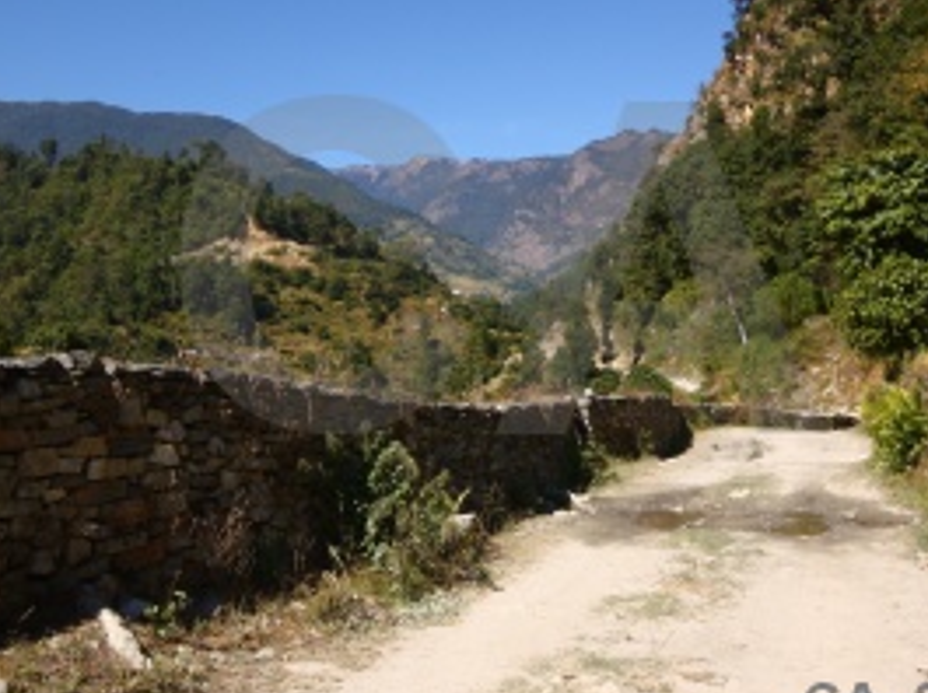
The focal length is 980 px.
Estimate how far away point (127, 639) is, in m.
5.441
